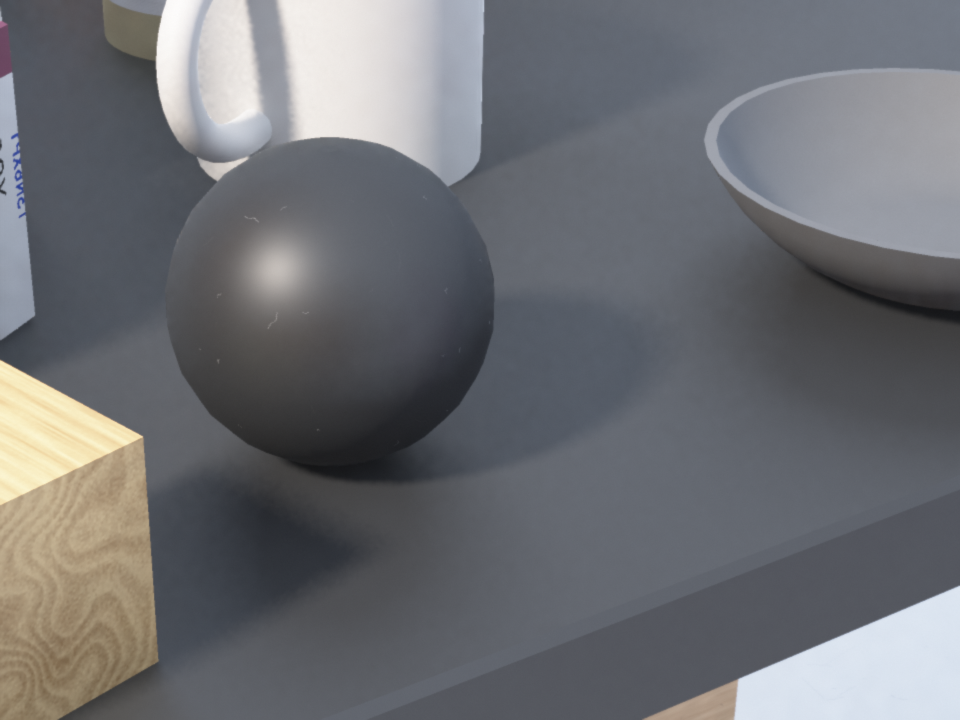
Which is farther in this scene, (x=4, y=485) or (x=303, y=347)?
(x=303, y=347)

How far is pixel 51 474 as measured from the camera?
325 millimetres

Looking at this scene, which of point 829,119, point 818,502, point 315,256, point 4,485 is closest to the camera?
point 4,485

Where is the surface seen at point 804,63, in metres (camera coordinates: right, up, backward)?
(0.103, 0.094, -0.639)

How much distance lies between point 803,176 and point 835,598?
0.16 m

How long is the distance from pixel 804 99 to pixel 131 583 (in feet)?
0.88

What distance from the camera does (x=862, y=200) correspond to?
1.754ft

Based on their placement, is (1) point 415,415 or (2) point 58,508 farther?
(1) point 415,415

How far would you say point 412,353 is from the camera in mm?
384

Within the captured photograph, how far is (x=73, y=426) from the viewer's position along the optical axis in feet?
1.11

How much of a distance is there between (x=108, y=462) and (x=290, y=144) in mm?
93

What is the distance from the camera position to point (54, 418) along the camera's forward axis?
341mm

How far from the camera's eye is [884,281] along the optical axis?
464 millimetres

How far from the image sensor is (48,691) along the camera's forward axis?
34.0 cm

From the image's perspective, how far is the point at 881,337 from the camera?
18.67 inches

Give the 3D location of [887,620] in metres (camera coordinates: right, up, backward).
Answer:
(0.384, -0.245, -1.900)

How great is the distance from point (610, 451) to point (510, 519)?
35mm

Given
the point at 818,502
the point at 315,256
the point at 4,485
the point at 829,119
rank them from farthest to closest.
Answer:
the point at 829,119
the point at 818,502
the point at 315,256
the point at 4,485

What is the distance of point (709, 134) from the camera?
0.51 meters

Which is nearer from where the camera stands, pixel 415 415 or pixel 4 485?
pixel 4 485

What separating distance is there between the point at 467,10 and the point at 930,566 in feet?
0.65

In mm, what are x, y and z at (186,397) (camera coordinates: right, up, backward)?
(-64, -8, -442)

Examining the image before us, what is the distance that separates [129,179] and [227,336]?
17.6 cm
